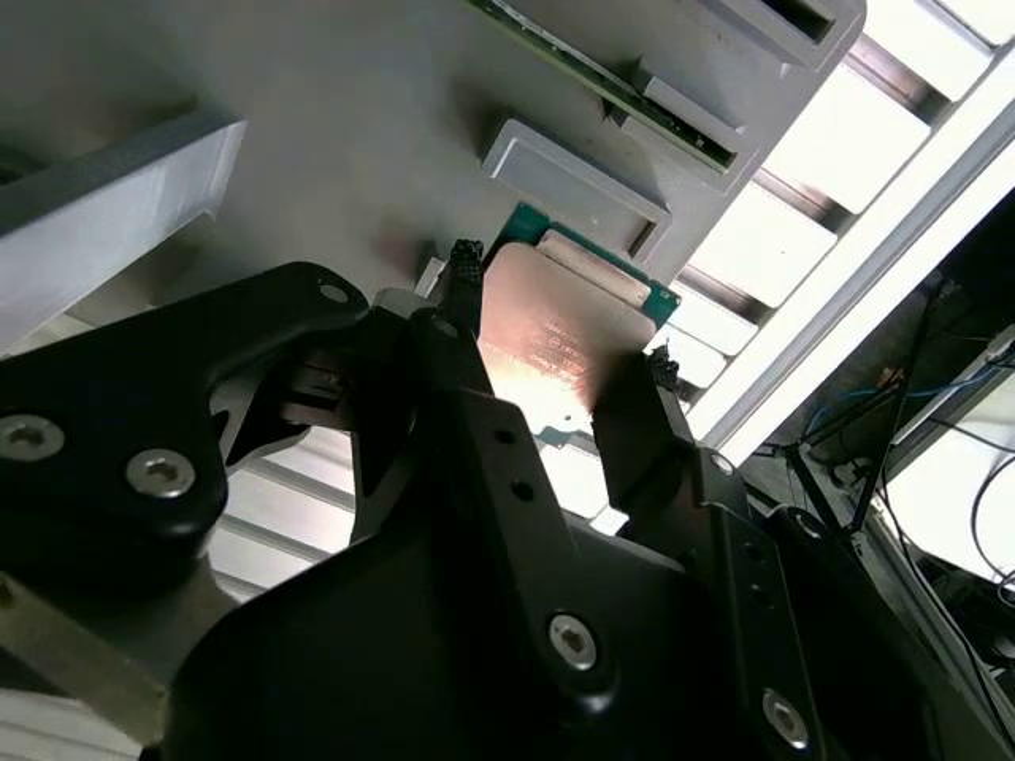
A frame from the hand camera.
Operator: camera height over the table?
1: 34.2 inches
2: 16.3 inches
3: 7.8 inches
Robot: 3
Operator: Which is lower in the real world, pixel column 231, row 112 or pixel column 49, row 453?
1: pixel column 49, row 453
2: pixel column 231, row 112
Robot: 2
